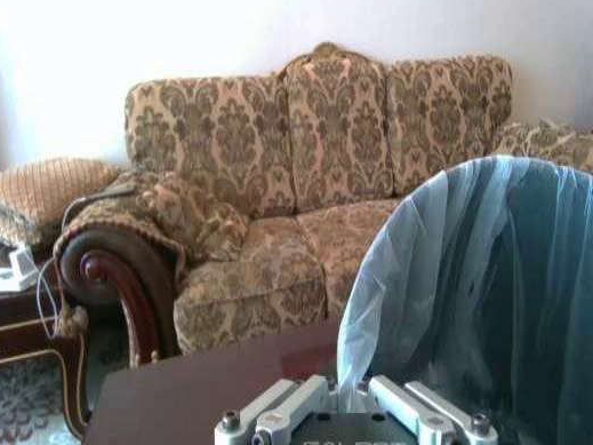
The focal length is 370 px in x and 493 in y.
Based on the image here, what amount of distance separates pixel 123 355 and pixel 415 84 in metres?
1.752

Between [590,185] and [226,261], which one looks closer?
[590,185]

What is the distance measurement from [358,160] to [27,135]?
172.0cm

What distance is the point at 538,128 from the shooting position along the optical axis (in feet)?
6.324

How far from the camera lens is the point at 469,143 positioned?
2097 millimetres

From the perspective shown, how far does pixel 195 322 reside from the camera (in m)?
1.336

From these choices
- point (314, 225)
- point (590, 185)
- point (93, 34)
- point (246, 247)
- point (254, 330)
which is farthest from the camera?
point (93, 34)

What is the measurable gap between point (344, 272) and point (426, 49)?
4.853 ft

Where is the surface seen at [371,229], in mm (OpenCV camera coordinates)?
(337, 23, 1640)

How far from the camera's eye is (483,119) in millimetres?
2103

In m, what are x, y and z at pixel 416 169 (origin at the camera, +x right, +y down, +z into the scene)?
(0.676, -0.222, 2.060)

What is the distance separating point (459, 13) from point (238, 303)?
199.6cm

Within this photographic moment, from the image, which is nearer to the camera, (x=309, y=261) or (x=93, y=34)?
(x=309, y=261)

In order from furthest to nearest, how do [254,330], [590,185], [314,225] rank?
[314,225]
[254,330]
[590,185]

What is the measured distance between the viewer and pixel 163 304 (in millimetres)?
1364

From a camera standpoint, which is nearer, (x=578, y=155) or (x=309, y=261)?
(x=309, y=261)

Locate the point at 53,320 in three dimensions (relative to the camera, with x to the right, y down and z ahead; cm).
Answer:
(-84.8, 26.0, 134.7)

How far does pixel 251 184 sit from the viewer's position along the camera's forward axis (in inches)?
75.32

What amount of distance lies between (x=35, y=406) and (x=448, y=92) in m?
2.334

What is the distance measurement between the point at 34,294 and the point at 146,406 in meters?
0.787

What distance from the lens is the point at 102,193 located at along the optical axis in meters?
1.542

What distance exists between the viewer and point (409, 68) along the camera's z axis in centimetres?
207.3

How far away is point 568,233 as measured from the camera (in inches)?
10.32
